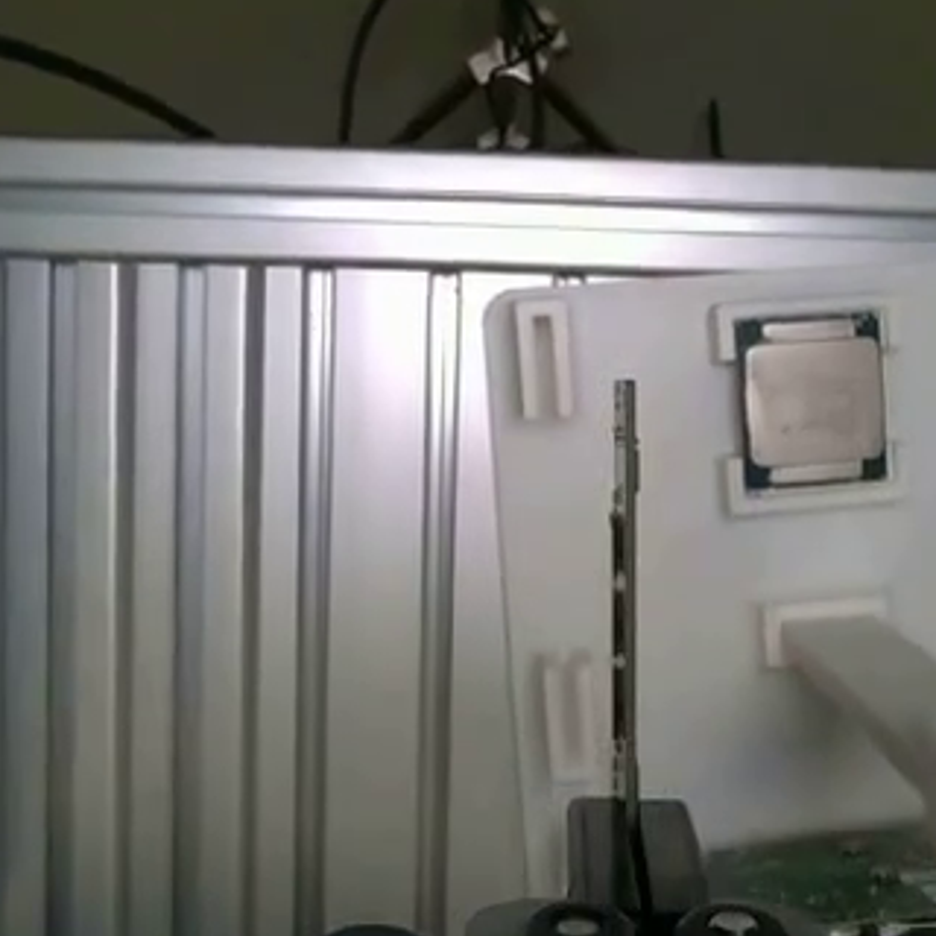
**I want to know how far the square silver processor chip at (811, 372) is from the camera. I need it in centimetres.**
I'd estimate 35.2 cm.

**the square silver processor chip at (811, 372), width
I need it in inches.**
Around 1.7 in, I'd say.

